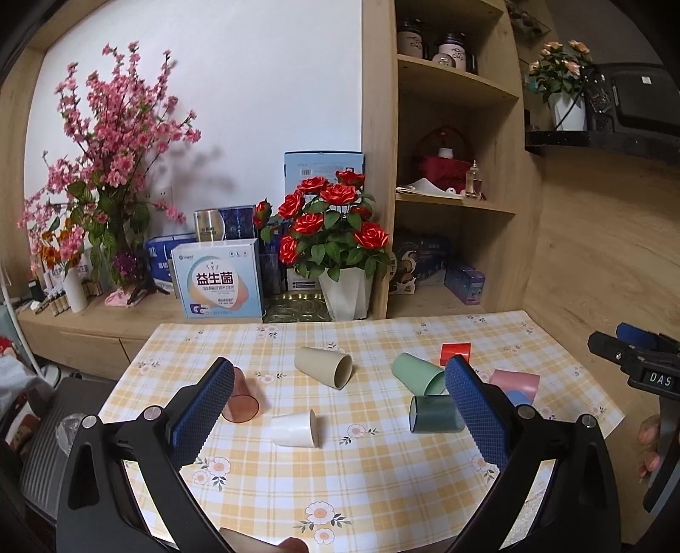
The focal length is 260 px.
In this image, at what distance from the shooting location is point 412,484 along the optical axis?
0.292 metres

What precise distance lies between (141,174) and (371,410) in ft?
3.432

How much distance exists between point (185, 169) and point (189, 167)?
19mm

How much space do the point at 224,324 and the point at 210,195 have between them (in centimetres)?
52.7

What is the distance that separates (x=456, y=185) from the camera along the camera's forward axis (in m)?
0.776

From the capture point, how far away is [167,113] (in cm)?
72.0

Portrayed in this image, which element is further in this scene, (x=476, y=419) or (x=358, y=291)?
(x=358, y=291)

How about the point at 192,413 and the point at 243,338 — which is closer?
the point at 192,413

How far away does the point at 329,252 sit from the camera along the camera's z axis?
0.557 m

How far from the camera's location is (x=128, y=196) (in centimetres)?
71.9

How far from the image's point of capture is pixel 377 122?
2.066 ft

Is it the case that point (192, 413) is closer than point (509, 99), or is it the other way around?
point (192, 413)

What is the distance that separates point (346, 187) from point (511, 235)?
54.3 cm

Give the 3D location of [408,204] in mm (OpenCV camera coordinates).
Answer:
(273, -303, 959)

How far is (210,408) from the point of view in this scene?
0.081 meters

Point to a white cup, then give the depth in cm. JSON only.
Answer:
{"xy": [294, 428], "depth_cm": 34.2}

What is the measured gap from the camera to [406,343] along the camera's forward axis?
2.093 feet

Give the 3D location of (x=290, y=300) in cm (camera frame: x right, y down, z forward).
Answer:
(-16.8, 6.1, 90.2)
